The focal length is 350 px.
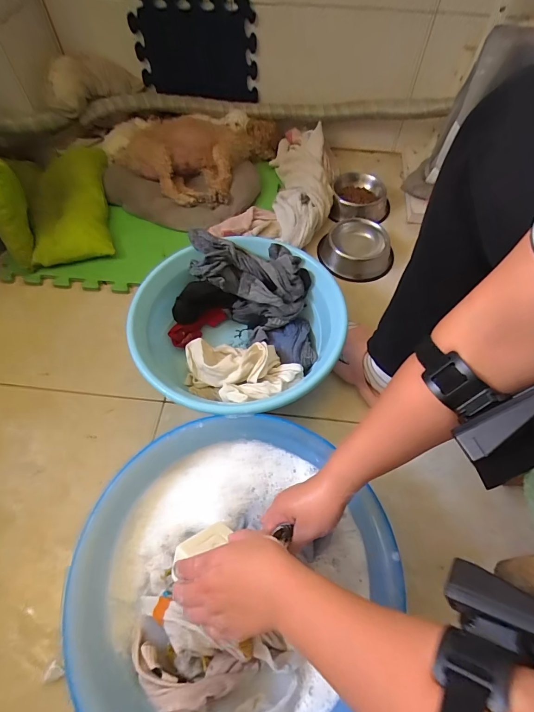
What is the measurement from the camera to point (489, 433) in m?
0.274

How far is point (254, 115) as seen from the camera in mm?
962

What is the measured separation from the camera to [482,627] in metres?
0.213

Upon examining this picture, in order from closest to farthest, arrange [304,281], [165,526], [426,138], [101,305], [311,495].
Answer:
[311,495] < [165,526] < [304,281] < [101,305] < [426,138]

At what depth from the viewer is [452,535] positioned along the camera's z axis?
52.6 centimetres

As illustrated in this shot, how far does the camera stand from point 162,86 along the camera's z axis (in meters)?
1.010

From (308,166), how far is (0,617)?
3.404 feet

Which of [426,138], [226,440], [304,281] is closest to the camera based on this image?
[226,440]

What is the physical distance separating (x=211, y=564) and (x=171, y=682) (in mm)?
146

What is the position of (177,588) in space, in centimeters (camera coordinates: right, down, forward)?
(-8.8, 23.0, 35.0)

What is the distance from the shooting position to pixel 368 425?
13.67 inches

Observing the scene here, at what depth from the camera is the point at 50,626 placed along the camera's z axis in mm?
471

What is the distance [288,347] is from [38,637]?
1.766 ft

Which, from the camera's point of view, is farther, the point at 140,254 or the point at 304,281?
the point at 140,254

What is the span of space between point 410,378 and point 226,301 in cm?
43.0

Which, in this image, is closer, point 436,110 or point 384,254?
point 384,254

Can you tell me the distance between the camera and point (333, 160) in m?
1.046

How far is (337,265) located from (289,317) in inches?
9.56

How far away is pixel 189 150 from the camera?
2.878 feet

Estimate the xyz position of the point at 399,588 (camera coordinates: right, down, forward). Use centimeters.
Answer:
(14.3, 25.0, 38.2)

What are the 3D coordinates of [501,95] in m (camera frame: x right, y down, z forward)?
(0.229, -0.254, 0.345)

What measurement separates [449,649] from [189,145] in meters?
1.004

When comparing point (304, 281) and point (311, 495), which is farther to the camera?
point (304, 281)
